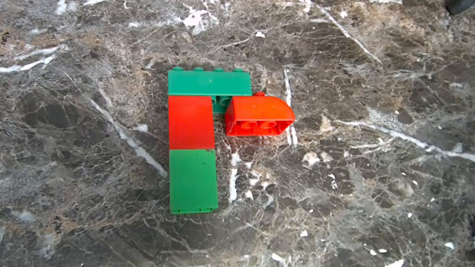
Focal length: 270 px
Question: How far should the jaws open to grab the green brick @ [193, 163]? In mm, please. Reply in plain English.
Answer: Around 31 mm, I'd say.

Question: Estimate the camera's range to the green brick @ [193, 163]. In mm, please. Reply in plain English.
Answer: 182 mm.

